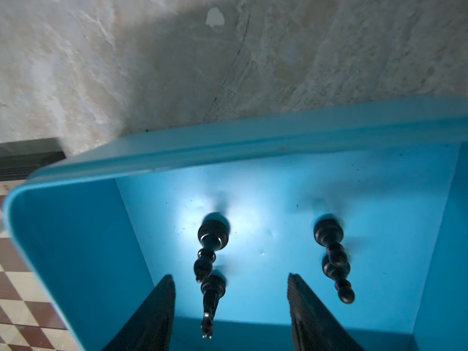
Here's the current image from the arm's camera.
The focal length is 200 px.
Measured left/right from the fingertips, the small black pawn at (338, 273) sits 6 cm to the right.
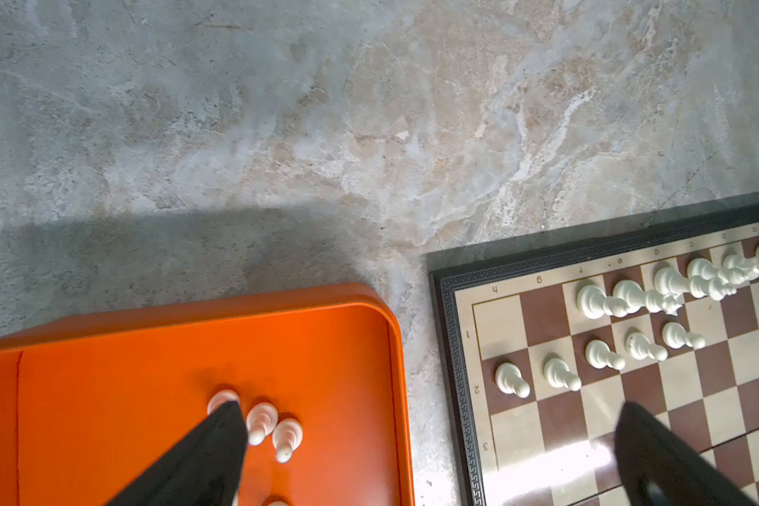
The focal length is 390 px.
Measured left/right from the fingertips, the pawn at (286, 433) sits 8 cm to the left.
